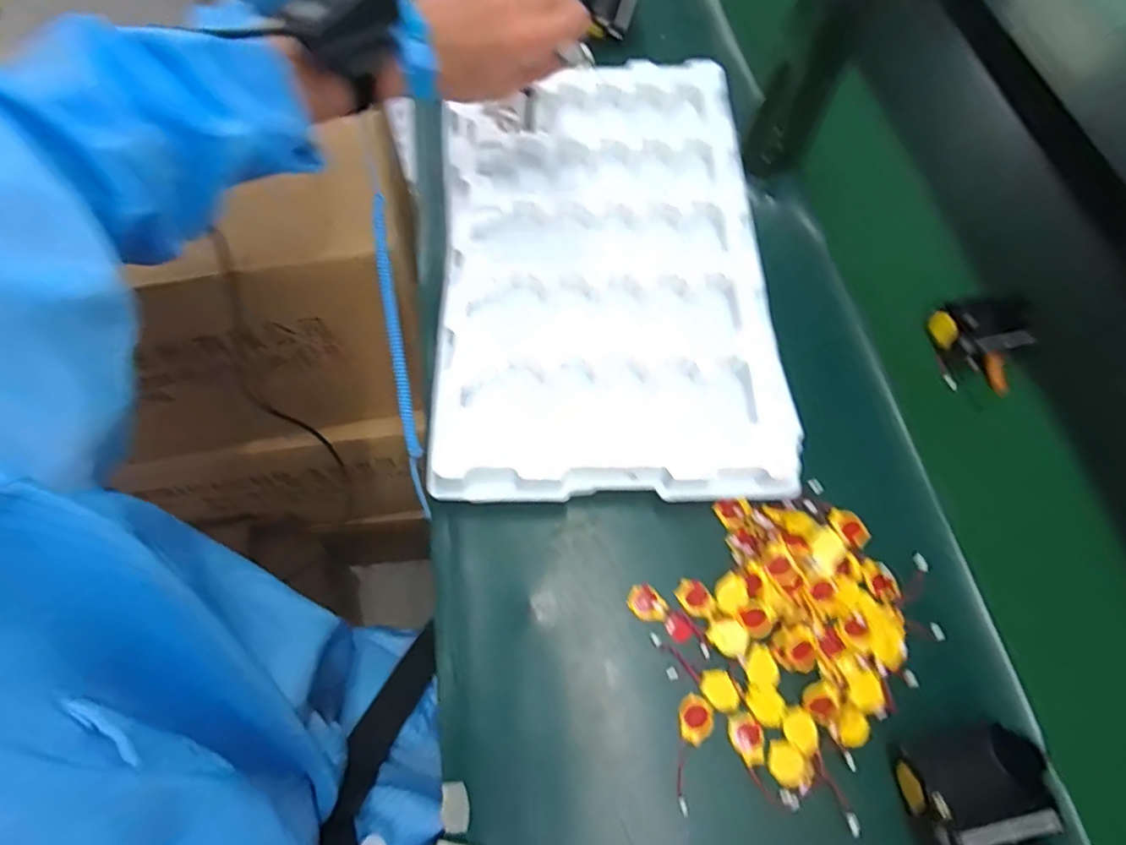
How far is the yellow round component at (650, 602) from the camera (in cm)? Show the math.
Opposite edges: (627, 605), (669, 605)
Actual size ~ 2.8 cm
Size in the image = 669 - 627 = 42 px
Focal length ~ 590 px
Depth = focal length * actual size / size in the image = 590 * 2.8 / 42 = 39.3 cm
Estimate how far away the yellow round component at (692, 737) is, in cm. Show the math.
Opposite edges: (692, 692), (688, 817)
Actual size ~ 7.6 cm
Size in the image = sqrt((692 - 688)**2 + (817 - 692)**2) = 125 px
Depth = focal length * actual size / size in the image = 590 * 7.6 / 125 = 35.9 cm
